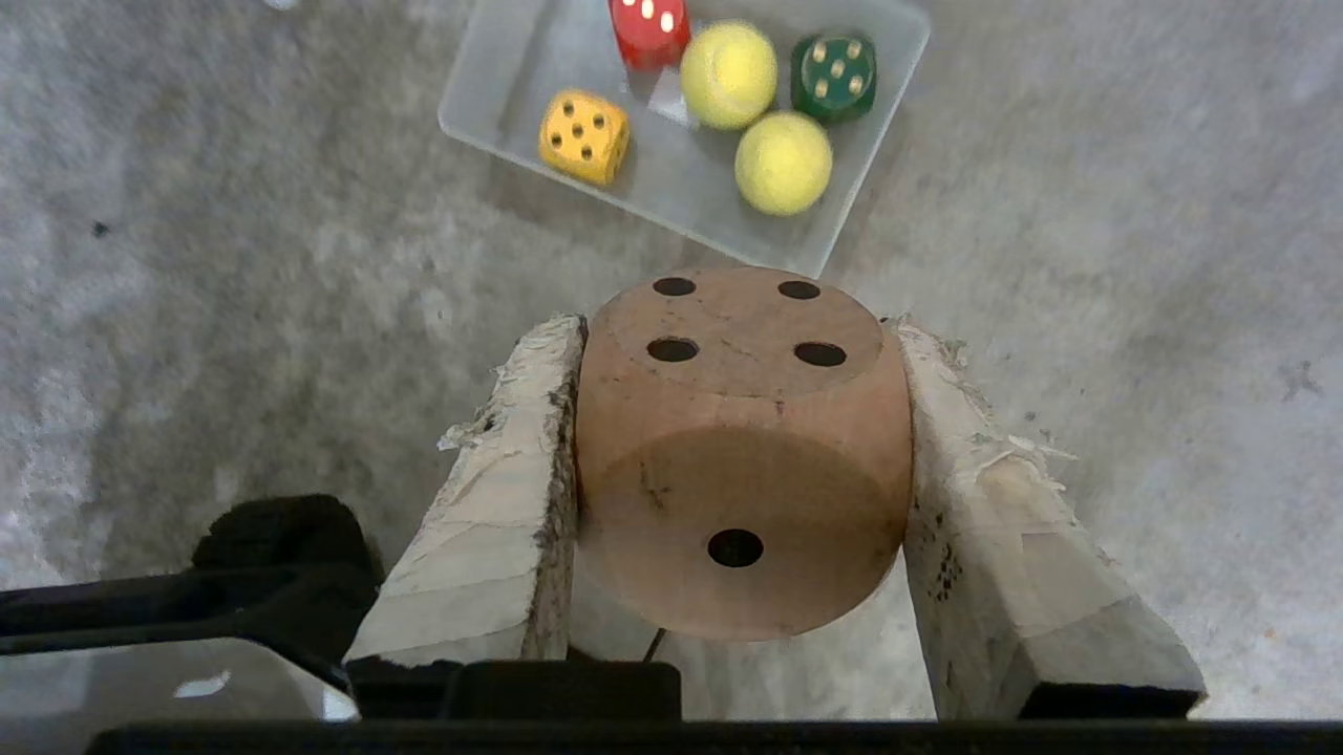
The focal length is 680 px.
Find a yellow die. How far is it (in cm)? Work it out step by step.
Location: (584, 124)
Edges: (544, 119), (626, 152)
Apparent size = sqrt((626 - 544)^2 + (152 - 119)^2) = 88 px
Physical size: about 5.7 cm
Depth = focal length * physical size / apparent size = 680 * 5.7 / 88 = 44.0 cm
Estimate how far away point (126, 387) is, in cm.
54.2
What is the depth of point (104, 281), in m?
0.53
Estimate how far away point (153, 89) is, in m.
0.50
